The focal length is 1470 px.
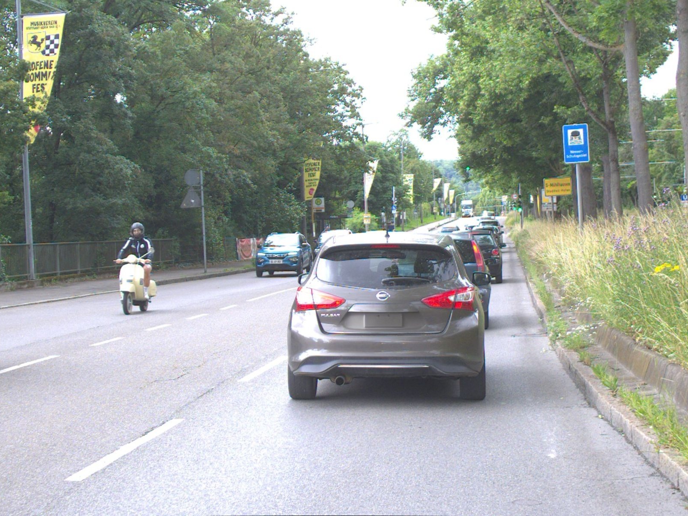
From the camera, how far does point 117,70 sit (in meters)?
47.6

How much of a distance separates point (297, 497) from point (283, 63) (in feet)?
206

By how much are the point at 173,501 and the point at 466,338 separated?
4.57 m

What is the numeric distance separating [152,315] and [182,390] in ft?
39.5

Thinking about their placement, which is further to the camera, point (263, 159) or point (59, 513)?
point (263, 159)

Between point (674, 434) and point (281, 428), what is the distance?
10.5ft

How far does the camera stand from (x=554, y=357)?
1765 cm

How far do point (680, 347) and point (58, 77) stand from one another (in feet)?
102

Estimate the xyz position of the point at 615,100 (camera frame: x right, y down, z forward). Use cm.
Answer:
(779, -450, 4240)

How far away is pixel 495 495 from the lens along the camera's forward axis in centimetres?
870

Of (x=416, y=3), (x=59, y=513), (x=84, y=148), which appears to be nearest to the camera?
(x=59, y=513)

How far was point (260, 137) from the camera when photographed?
204 feet

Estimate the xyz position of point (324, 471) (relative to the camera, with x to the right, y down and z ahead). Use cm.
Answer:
(-12, 134, 932)

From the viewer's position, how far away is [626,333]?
15.7m

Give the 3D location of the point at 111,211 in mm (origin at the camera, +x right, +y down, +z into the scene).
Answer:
(-8279, -1646, 52307)

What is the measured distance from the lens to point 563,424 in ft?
38.0

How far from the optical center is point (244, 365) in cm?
1660

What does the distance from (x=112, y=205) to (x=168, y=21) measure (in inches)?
718

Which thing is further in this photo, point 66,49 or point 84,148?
point 84,148

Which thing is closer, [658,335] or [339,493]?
[339,493]

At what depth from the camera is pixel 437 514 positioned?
7.93 meters

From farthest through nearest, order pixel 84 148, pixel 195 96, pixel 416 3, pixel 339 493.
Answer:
pixel 195 96 > pixel 84 148 > pixel 416 3 > pixel 339 493

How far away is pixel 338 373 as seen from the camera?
12.4 meters
